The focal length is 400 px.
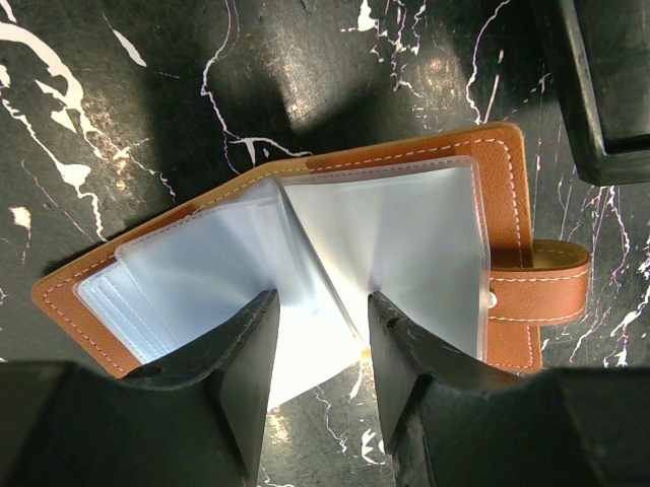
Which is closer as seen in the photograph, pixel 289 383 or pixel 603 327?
pixel 289 383

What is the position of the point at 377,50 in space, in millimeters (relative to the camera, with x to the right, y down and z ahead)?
(16, -62, 123)

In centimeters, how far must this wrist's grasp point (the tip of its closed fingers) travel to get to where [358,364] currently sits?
5.8

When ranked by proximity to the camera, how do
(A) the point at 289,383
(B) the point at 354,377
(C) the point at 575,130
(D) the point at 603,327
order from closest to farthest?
(C) the point at 575,130
(A) the point at 289,383
(B) the point at 354,377
(D) the point at 603,327

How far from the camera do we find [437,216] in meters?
0.11

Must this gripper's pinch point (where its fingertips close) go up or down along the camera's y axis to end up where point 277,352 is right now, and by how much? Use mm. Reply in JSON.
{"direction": "down", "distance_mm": 23}

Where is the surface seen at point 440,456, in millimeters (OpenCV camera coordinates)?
(18, 32, 60)

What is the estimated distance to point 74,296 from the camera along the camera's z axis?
12.8 cm

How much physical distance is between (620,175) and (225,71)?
0.418 ft

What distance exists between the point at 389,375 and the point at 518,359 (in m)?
0.07

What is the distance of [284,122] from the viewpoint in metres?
0.13

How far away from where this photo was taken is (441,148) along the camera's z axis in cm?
9.9

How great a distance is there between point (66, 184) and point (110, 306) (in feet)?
0.14

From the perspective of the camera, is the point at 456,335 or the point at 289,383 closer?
the point at 456,335

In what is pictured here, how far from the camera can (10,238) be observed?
119 mm

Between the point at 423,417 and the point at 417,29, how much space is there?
0.374 feet

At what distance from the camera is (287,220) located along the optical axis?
0.13m

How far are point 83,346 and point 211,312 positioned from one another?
0.152ft

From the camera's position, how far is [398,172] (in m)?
0.10

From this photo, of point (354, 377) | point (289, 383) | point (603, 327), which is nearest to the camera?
point (289, 383)

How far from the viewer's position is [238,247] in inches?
5.23

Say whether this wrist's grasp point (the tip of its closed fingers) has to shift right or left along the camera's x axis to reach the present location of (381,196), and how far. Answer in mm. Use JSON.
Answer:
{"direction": "right", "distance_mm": 17}

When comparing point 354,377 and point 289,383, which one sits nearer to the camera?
point 289,383

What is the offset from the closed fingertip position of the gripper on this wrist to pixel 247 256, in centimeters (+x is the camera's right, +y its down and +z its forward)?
(-2.5, -1.6, -1.4)

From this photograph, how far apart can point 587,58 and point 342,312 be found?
0.373ft

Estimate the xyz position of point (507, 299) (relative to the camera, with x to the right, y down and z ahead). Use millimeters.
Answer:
(53, 15, 115)

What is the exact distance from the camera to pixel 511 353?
134mm
